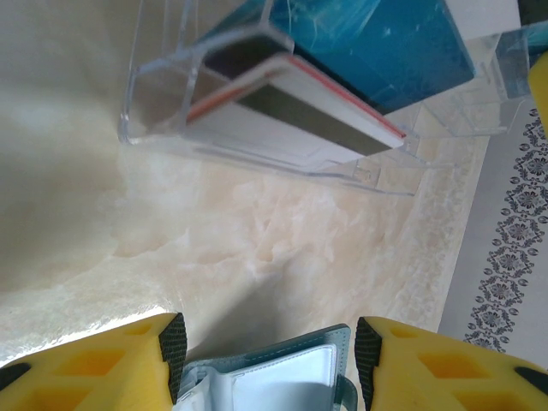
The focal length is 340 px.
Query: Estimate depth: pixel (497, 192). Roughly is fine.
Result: Pixel (497, 192) has a depth from the camera of 62 centimeters.
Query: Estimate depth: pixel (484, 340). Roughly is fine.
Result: Pixel (484, 340) has a depth from the camera of 65 centimeters.
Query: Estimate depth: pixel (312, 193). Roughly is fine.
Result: Pixel (312, 193) has a depth from the camera of 20 centimeters.
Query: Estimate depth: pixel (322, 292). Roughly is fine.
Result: Pixel (322, 292) has a depth from the camera of 24 centimeters.
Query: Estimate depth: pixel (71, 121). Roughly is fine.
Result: Pixel (71, 121) has a depth from the camera of 9 centimeters.
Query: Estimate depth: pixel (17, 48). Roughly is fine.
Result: Pixel (17, 48) has a depth from the camera of 8 centimeters.
